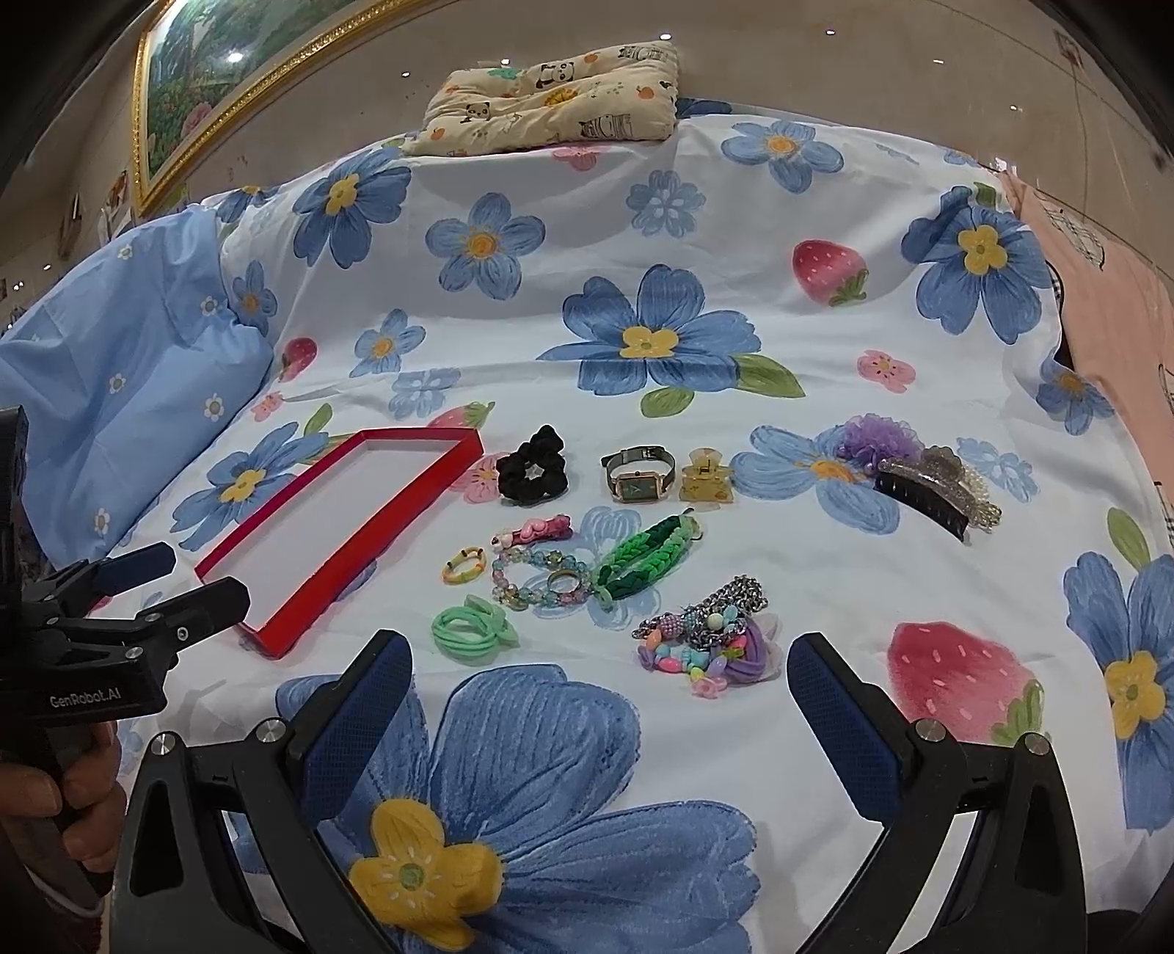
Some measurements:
[request] In cm, what is the displacement from the camera's optical center to the black scrunchie? Use the axes x right, y down, z forward.
[reply] (-4.8, -4.4, 38.7)
[request] Output the position of the watch relative to the camera: x, y, z in cm, axes x right, y down, z forward.
[reply] (3.5, -1.4, 34.4)
